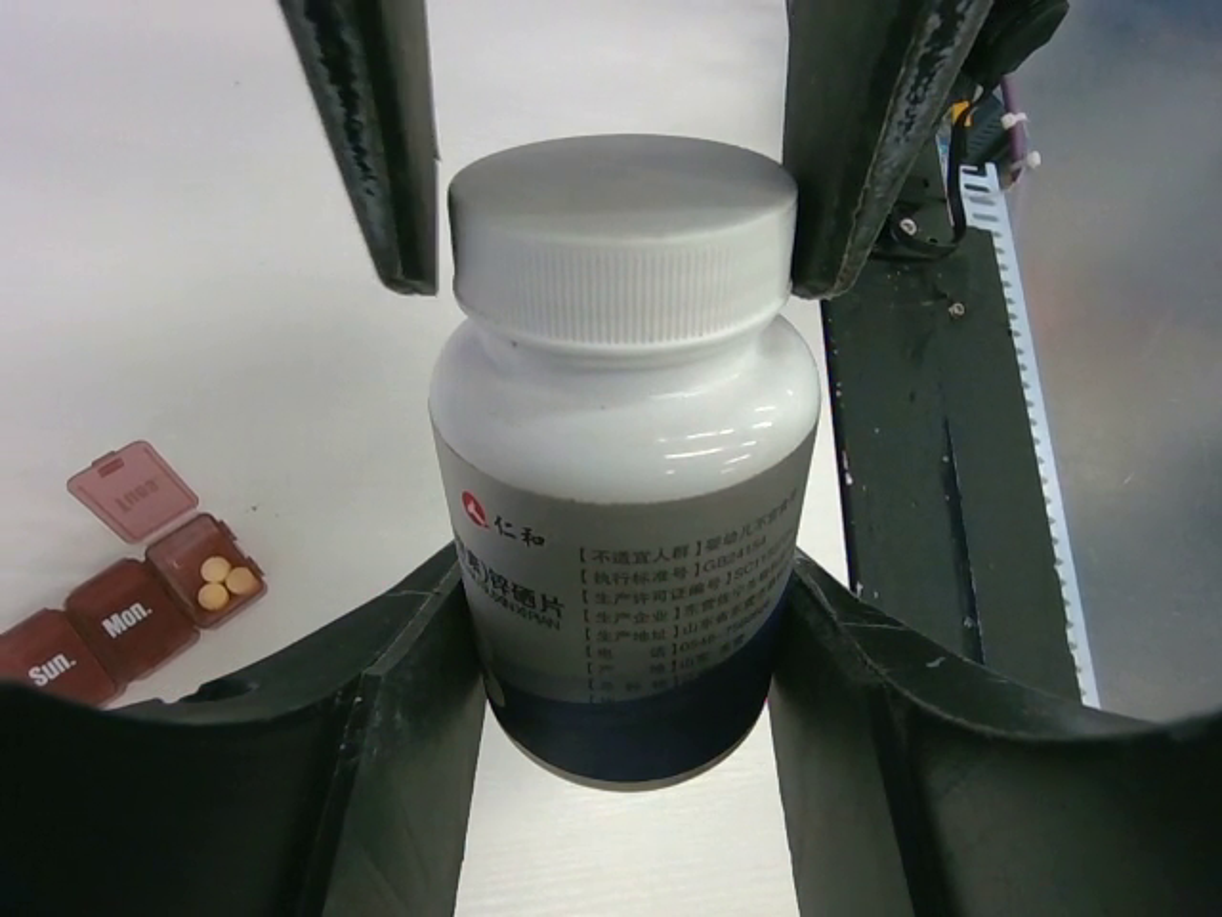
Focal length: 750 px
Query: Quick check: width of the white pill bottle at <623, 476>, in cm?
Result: The white pill bottle at <623, 476>: about 4.4 cm.
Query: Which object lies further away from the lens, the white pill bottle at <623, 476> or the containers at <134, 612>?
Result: That's the containers.
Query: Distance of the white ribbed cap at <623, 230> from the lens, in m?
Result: About 0.068 m from the camera.
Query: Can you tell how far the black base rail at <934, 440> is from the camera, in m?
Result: 0.394 m from the camera.
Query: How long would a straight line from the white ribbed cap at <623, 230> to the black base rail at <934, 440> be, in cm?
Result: That's roughly 36.5 cm.
